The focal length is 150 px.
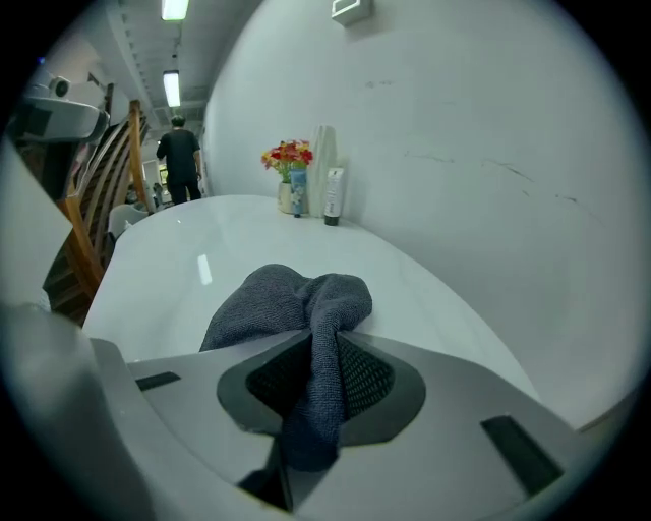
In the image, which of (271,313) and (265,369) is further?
(271,313)

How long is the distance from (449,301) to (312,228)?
0.876ft

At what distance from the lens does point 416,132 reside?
0.197m

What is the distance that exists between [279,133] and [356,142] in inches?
14.54

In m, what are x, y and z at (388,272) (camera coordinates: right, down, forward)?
(0.086, 0.017, 0.203)

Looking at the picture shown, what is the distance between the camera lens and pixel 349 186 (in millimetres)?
344

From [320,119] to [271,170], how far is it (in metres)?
0.338

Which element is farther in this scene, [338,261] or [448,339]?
[338,261]

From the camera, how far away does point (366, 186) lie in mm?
312

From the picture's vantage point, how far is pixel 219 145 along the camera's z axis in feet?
4.077

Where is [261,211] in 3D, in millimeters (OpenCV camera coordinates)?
(-183, -141, 414)

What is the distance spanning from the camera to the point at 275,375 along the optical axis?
2.53 inches

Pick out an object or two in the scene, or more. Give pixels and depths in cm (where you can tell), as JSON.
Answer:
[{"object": "cloth", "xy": [306, 306], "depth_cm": 12.0}, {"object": "person", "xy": [181, 158]}]

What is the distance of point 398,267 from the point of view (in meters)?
0.215

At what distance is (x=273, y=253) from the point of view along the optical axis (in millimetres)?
226

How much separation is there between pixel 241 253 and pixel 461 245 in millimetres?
360

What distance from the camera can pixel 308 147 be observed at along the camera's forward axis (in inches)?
11.60

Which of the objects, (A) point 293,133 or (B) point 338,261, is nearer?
(B) point 338,261
